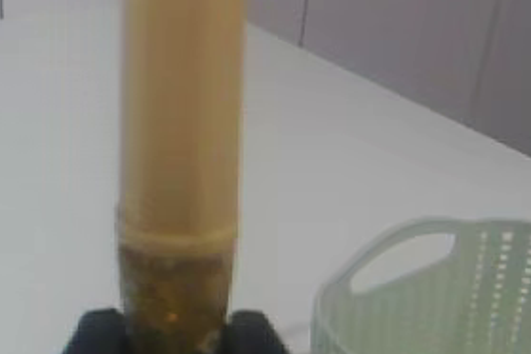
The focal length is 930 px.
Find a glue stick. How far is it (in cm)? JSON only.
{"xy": [179, 113], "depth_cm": 9.9}
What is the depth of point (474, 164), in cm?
68.8
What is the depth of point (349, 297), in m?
0.395
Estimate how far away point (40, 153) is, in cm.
66.1
